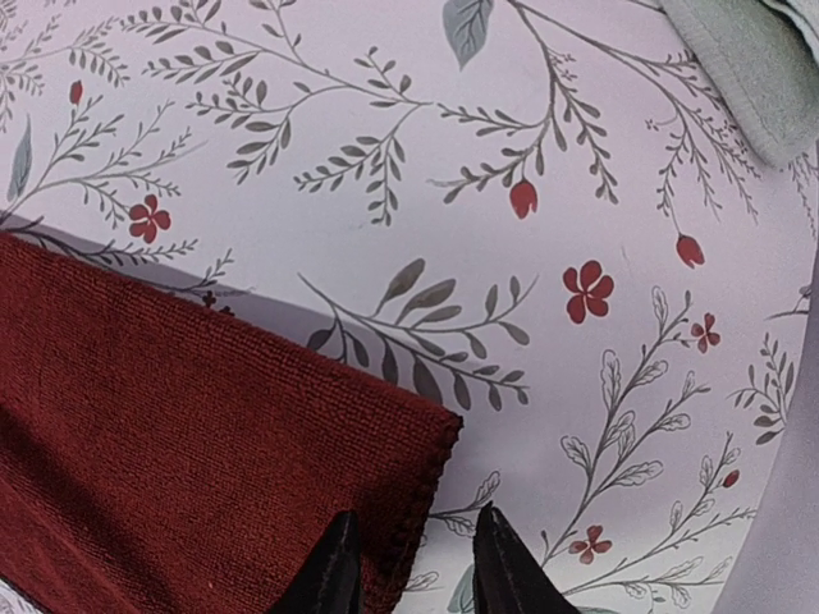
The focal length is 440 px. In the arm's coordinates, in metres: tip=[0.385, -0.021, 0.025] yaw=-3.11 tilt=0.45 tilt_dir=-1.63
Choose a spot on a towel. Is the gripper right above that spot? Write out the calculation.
Towel: at (183, 450)
Spot straight below the gripper: (416, 518)
Offset right in the image ≈ -0.064 m
Offset up in the image ≈ 0.014 m
Image right, in the arm's axes = (cos(yaw), sin(yaw)) = (cos(-3.11), sin(-3.11)) = (-1.000, -0.032)
Image up, in the arm's axes = (-sin(yaw), cos(yaw)) = (0.032, -1.000)
Move = offset right * image right + offset up * image up = -0.064 * (-1.000, -0.032) + 0.014 * (0.032, -1.000) = (0.064, -0.012) m
New position = tip + move = (0.385, -0.021) + (0.064, -0.012) = (0.449, -0.033) m
Length of the move = sqrt(0.064^2 + (-0.012)^2) = 0.065 m
Lined up (within 0.02 m)? 0.065 >= 0.02, so no
